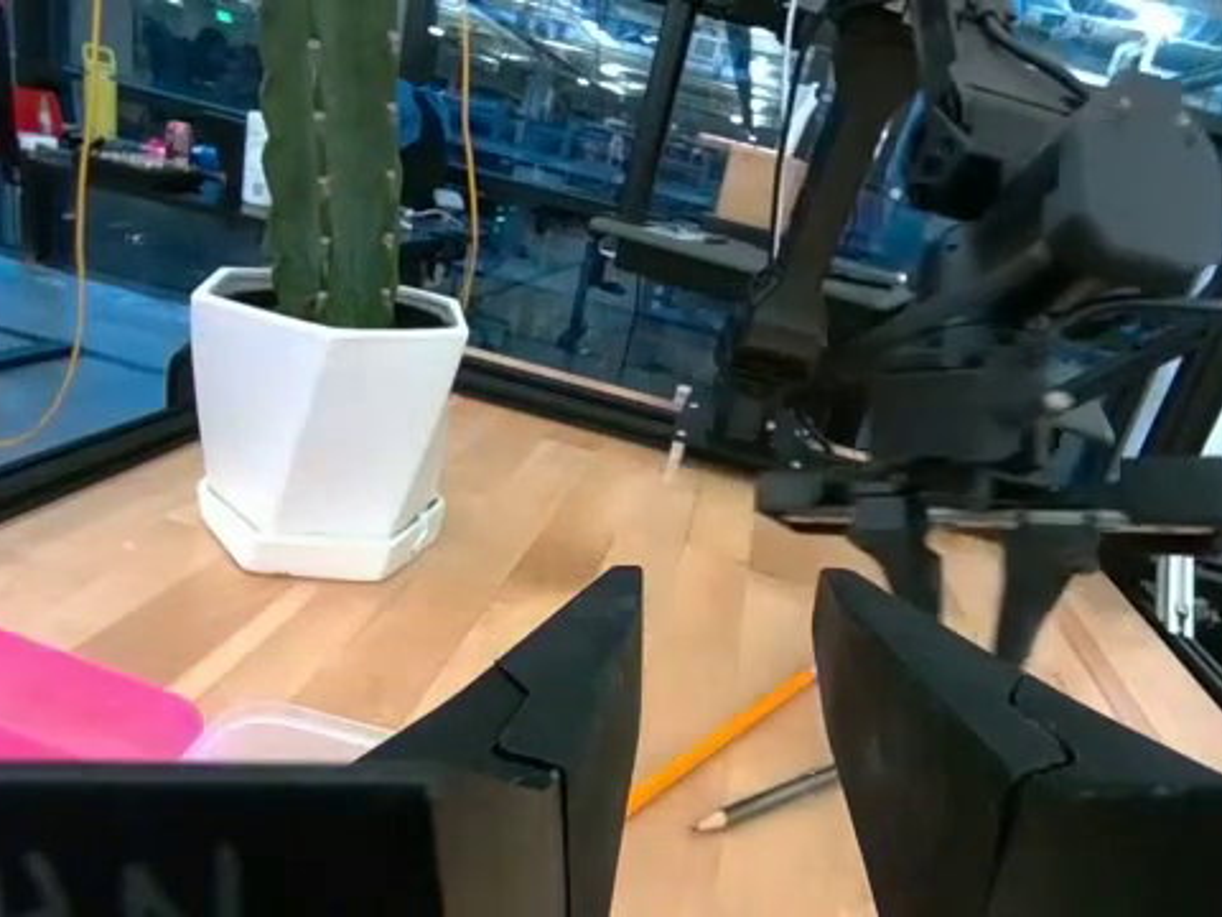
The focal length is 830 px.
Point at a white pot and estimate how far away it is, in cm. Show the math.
Pixel: (322, 396)
Edges: (199, 412), (441, 445)
Span in pixels = sqrt((441 - 199)^2 + (445 - 412)^2) = 244 px
Actual span ≈ 12.0 cm
Depth = focal length * actual span / span in pixels = 830 * 12.0 / 244 = 40.8 cm
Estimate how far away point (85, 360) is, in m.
3.01
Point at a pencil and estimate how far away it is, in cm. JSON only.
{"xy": [785, 691], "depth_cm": 43.3}
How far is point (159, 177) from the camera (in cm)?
202.5
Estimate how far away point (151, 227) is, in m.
3.45
